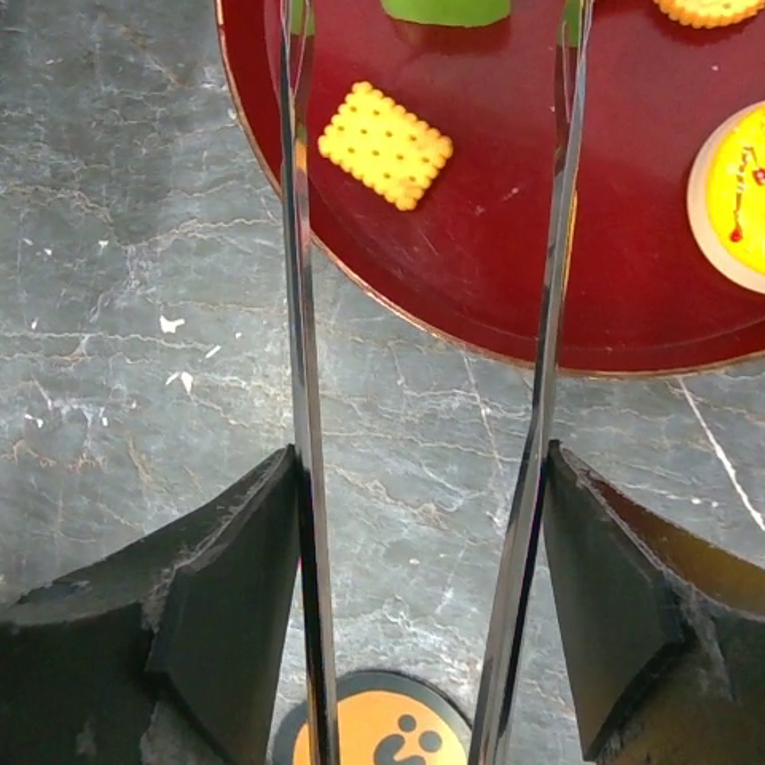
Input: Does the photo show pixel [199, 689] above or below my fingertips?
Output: Below.
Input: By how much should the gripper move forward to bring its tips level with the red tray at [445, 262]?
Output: 5.1 inches.
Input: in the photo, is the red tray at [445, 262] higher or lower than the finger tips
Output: Higher.
